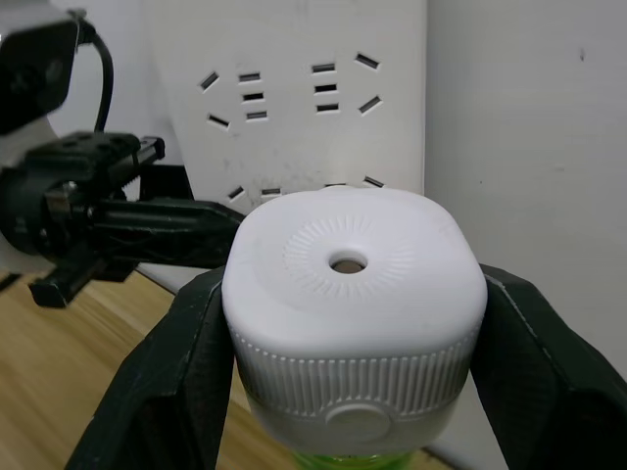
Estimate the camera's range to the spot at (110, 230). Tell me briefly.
I'd estimate 137 mm.

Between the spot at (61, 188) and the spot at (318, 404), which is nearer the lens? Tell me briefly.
The spot at (318, 404) is nearer the lens.

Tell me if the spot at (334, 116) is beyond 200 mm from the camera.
no

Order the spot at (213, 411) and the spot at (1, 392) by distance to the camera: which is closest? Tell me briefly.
The spot at (213, 411) is closer.

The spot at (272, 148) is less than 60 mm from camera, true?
no

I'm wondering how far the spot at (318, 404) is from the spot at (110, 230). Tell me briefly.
approx 104 mm

